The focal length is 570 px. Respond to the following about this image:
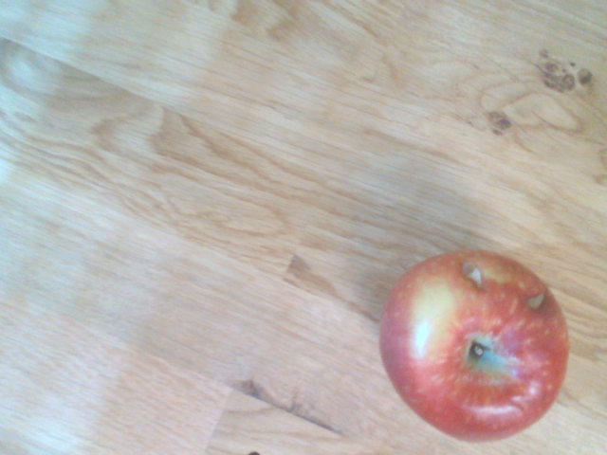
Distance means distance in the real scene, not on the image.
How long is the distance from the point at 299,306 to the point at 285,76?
0.362 ft

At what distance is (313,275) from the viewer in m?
0.27

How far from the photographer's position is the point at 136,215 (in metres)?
0.27

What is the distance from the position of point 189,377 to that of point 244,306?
0.131 ft

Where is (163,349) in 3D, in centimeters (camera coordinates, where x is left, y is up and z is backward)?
(6.4, -5.8, -26.1)

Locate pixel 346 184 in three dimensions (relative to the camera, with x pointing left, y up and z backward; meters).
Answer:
(-0.020, 0.018, -0.275)

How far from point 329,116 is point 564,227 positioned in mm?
126

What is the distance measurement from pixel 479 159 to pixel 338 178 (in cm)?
7.0

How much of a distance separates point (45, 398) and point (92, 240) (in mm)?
72

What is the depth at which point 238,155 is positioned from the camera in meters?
0.27

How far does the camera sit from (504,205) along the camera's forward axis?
0.917ft

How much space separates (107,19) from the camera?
0.27 meters

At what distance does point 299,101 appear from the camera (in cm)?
27.7

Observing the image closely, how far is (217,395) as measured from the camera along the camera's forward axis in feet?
0.86

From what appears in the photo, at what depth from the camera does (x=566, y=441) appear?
27.0 centimetres

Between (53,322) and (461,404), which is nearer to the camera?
(461,404)

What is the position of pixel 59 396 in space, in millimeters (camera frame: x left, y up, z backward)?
(108, -77, -256)

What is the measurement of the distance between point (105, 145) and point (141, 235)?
0.04m

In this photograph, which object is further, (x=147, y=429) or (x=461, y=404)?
(x=147, y=429)

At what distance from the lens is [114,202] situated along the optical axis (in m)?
0.27
